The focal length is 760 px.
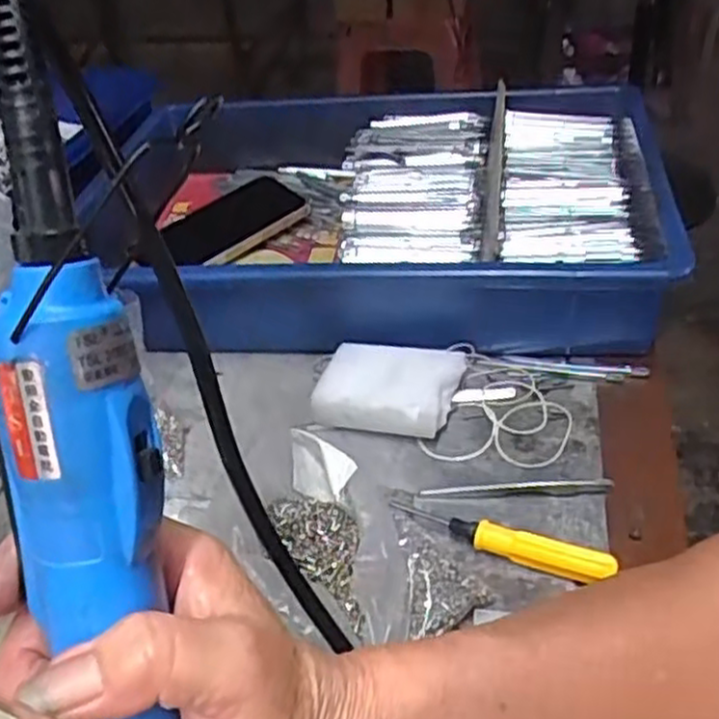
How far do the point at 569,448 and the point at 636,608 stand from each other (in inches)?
6.53

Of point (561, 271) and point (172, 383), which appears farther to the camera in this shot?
point (172, 383)

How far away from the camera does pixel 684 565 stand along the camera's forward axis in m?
0.29

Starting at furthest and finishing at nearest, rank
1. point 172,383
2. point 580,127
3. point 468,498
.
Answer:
point 580,127, point 172,383, point 468,498

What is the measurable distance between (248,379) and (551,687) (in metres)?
0.30

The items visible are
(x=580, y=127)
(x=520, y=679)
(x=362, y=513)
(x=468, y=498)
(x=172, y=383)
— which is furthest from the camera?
(x=580, y=127)

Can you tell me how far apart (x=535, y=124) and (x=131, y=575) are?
0.52 meters

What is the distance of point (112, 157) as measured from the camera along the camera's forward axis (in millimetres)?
241

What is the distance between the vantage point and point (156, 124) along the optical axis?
0.64 m

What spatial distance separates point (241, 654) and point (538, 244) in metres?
0.36

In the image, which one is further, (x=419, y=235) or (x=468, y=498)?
(x=419, y=235)

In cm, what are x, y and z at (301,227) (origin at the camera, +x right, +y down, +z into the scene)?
(-4.8, -10.8, 62.6)

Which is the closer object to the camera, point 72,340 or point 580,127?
point 72,340

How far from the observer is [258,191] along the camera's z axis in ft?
2.11

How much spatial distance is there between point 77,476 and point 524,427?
30.8 centimetres

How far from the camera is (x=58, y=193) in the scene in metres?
0.18

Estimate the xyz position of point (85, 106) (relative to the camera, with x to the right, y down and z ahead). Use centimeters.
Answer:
(-8.3, -7.7, 23.1)

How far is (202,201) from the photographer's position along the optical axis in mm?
690

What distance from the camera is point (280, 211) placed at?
64.8 cm

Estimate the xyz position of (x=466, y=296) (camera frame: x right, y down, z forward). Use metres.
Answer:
(0.065, -0.038, 0.463)

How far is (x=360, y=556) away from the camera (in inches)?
14.15

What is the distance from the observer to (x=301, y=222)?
629 mm

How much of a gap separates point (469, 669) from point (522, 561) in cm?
13.3
